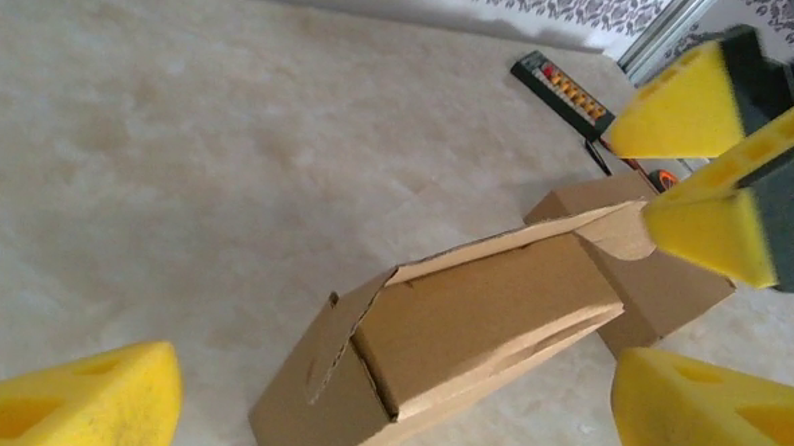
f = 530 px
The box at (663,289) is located 44.1 cm from the end effector's fingertips.
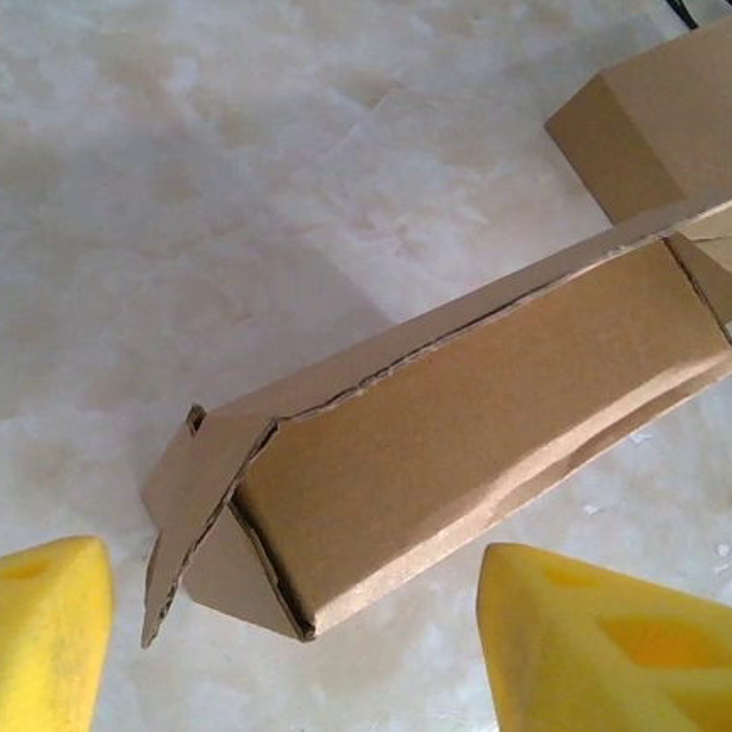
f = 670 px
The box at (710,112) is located 40.6 cm from the end effector's fingertips.
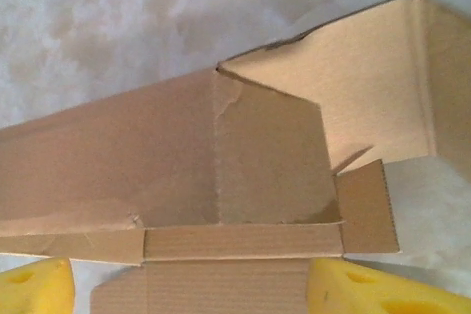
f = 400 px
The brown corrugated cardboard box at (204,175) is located 3.0 cm from the end effector's fingertips.
